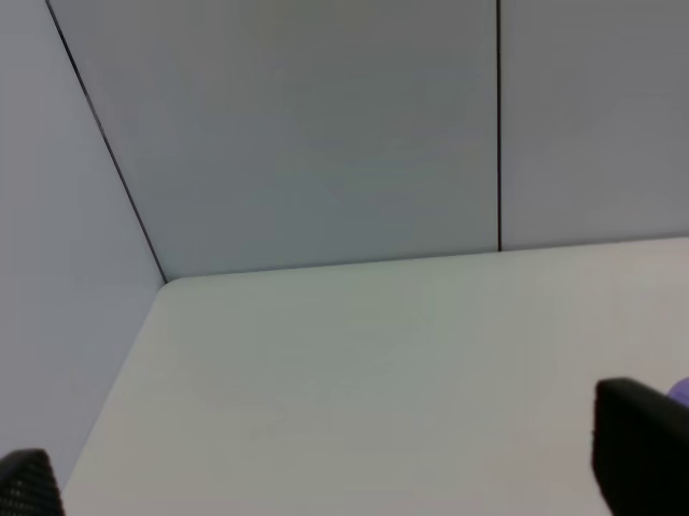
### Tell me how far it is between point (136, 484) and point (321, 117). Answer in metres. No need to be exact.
Approx. 0.38 meters.

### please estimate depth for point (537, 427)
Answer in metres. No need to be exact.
Approx. 0.54 meters.

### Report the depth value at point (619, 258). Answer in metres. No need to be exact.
Approx. 0.71 meters.

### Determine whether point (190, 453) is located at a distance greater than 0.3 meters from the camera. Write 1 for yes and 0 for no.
1

